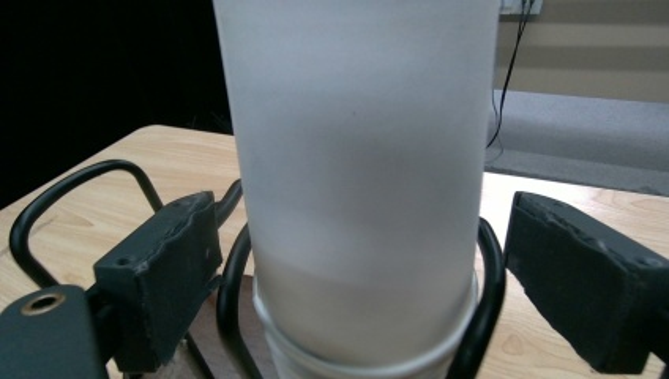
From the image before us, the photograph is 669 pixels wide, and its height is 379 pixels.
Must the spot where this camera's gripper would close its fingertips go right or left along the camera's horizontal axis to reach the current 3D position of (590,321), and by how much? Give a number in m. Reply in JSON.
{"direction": "right", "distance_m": 0.042}

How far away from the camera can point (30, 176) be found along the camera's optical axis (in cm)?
95.7

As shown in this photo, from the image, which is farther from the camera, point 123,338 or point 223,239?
point 223,239

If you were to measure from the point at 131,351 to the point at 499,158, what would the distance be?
1672mm

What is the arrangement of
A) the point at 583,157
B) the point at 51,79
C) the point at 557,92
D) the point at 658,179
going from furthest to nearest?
the point at 583,157, the point at 658,179, the point at 557,92, the point at 51,79

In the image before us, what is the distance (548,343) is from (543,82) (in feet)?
4.178

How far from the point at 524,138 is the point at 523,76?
0.500 meters

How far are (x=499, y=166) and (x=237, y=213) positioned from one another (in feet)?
4.654

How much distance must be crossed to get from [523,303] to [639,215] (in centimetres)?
15.4

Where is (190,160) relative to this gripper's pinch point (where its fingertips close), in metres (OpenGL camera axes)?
(-0.186, 0.045, -0.311)

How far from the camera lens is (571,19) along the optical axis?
108.3 centimetres

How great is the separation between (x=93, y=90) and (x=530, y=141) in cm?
177.6

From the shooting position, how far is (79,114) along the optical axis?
103.8 cm

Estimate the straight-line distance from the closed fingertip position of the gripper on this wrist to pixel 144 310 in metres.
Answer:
0.067

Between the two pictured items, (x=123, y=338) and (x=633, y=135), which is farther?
(x=633, y=135)

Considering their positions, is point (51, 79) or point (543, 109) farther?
point (543, 109)

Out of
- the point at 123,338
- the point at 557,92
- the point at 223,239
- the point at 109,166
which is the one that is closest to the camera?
the point at 123,338

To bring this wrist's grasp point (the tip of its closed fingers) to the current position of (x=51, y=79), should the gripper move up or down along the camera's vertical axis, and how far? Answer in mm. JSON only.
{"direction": "up", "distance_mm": 321}

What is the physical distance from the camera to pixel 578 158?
148.4cm

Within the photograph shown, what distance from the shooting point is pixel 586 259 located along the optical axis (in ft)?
0.220

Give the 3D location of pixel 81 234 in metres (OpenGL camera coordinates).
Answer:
(-0.243, -0.043, -0.329)

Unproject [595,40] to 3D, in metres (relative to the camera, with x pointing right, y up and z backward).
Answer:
(0.843, 0.481, -1.089)

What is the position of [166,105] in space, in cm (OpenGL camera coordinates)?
(-63.8, 32.7, -130.9)

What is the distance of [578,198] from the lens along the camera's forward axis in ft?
1.030

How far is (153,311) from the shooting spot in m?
0.066

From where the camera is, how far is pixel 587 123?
5.554 ft

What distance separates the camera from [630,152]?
1.481m
